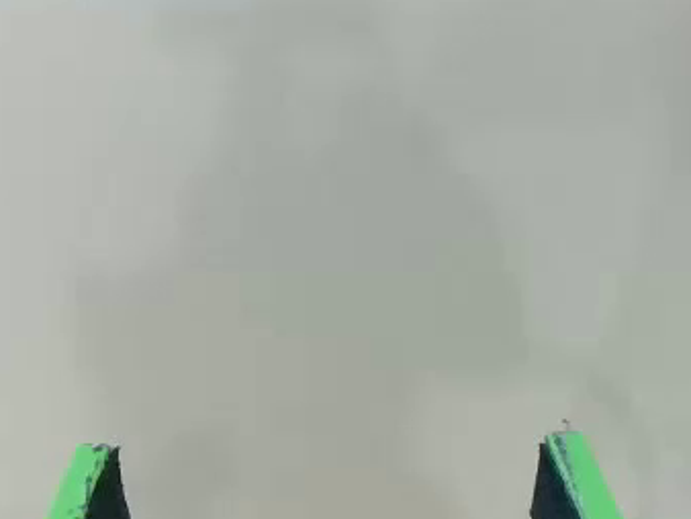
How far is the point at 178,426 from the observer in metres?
0.256

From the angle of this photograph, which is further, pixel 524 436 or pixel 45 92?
pixel 45 92

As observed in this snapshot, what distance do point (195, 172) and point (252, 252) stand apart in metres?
0.037

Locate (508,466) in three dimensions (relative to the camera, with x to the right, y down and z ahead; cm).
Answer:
(5.6, 7.1, 24.5)

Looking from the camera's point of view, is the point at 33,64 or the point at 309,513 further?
the point at 33,64

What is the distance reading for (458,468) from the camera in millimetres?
246

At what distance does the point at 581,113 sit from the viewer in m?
0.256

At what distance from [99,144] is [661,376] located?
22.3 cm

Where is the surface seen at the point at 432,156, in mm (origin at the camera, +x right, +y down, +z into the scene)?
(31, -36, 258)

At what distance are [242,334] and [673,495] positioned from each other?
16.5 cm

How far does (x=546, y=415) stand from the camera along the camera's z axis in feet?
0.805

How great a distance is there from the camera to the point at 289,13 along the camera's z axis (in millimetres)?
269

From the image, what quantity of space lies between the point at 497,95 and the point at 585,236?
59mm

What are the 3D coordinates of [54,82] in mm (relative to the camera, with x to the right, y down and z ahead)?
(-116, -70, 275)

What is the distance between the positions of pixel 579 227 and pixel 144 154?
0.160 meters

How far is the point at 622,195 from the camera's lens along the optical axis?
25.1 centimetres

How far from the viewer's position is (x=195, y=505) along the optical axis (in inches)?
9.93

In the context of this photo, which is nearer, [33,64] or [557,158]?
[557,158]

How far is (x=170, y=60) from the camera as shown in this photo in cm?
27.1

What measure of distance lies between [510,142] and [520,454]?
0.358 ft

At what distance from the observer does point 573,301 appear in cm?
24.9
